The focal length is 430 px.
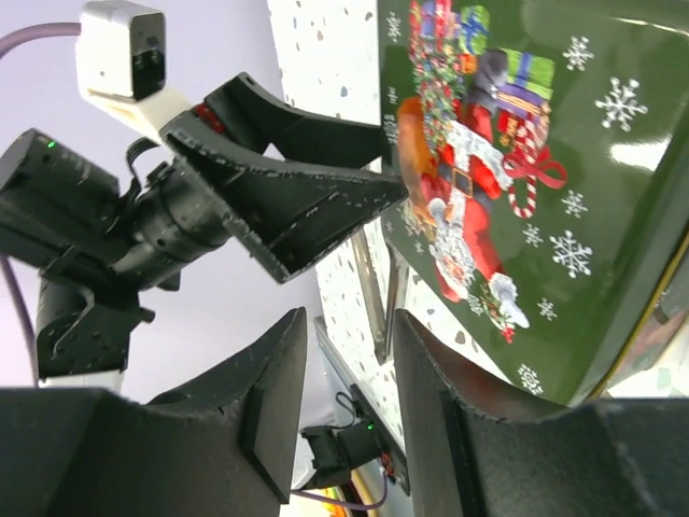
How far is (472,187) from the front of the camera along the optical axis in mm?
186

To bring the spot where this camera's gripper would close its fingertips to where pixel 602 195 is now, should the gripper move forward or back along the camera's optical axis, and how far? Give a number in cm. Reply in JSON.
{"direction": "back", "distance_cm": 2.2}

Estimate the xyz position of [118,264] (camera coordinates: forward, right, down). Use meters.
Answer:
(0.271, -0.151, -0.001)

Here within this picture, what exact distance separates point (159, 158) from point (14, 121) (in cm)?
18.0

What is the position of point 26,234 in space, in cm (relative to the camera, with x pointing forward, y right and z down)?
(23.6, -18.5, -1.7)

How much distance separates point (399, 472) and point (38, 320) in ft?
1.795

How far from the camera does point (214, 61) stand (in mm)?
631

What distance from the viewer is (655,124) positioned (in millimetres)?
107

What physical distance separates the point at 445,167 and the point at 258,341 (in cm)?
13.2

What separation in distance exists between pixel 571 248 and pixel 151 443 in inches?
5.62

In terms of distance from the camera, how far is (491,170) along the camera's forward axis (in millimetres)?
170

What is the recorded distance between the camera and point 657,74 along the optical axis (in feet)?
0.337

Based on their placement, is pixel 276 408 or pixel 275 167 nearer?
pixel 276 408

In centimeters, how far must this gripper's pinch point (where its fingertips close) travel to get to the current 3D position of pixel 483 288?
8.6

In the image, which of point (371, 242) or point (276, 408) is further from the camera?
point (371, 242)

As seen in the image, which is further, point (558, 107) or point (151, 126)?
point (151, 126)

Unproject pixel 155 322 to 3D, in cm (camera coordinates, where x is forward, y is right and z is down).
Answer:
(75.9, -35.6, 10.3)

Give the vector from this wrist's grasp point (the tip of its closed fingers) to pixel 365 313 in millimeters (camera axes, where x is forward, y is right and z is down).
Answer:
(451, 19, 51)

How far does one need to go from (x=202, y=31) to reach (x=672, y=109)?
66.0 cm

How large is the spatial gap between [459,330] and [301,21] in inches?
15.25

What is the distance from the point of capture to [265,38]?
64.7 centimetres

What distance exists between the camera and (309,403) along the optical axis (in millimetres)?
1010

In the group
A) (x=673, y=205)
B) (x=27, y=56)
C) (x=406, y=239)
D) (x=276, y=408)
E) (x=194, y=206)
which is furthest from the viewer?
(x=27, y=56)

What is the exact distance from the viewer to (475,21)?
152mm

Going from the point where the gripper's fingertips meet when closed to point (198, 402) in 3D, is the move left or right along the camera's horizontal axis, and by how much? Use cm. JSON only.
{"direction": "left", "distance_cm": 2.4}

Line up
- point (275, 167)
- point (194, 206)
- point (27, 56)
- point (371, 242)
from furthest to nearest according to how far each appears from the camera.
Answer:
1. point (27, 56)
2. point (371, 242)
3. point (194, 206)
4. point (275, 167)

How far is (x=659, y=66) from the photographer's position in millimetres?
102
